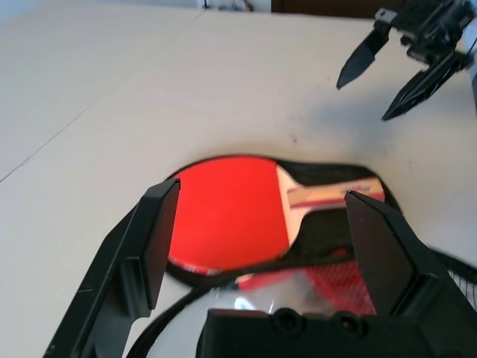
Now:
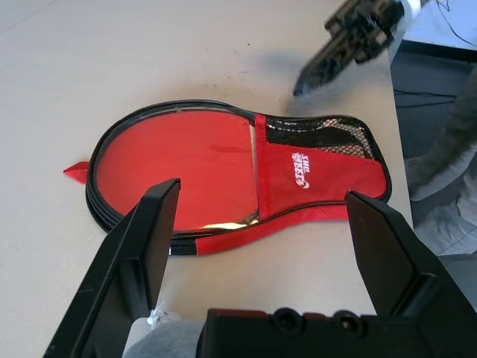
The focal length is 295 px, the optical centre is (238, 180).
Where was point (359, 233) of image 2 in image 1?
on the gripper
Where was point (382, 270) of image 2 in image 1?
on the gripper
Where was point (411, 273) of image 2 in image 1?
on the gripper
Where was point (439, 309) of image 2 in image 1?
on the gripper
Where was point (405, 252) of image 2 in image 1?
on the gripper
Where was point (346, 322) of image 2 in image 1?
on the gripper
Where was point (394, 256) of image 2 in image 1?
on the gripper
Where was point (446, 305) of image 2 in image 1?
on the gripper
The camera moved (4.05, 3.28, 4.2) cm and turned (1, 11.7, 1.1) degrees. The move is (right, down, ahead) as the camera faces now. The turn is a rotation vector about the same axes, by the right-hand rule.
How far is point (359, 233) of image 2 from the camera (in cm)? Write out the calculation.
In image 1: it moves with the camera, so can't triangulate
Depth ≈ 11.3 cm
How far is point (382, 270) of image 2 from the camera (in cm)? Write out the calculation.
In image 1: it moves with the camera, so can't triangulate
Depth ≈ 9.4 cm
